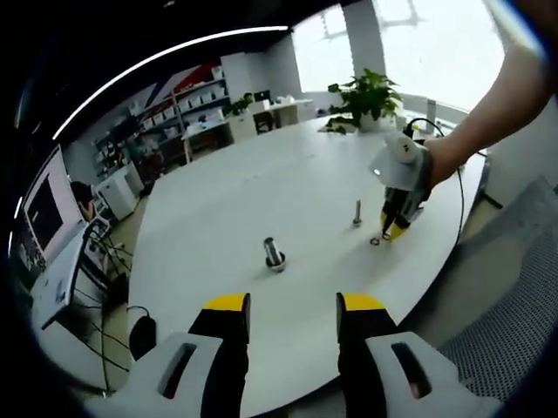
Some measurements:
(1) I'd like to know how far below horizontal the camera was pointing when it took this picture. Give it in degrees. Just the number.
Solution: 36
